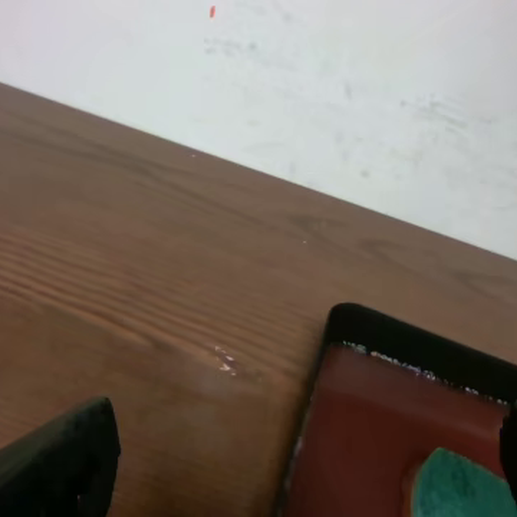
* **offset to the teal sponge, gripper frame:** right: 8 cm, down: 15 cm, forward: 10 cm
